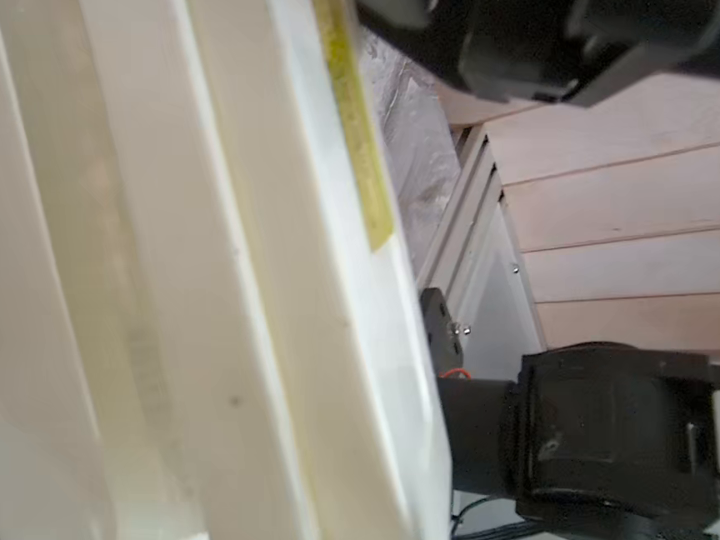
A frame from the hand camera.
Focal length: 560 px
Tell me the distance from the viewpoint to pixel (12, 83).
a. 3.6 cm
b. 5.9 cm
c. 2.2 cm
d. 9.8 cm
d
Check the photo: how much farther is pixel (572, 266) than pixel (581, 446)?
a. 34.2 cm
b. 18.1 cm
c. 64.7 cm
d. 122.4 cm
a
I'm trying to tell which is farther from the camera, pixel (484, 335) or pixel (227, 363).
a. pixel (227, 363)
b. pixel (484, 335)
b
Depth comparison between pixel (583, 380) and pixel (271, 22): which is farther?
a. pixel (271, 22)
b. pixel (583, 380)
b
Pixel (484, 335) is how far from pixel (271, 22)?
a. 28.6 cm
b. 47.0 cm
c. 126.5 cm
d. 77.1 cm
b
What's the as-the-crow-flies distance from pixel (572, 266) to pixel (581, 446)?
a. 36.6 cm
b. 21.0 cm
a
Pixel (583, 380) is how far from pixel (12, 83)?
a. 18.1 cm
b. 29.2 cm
b
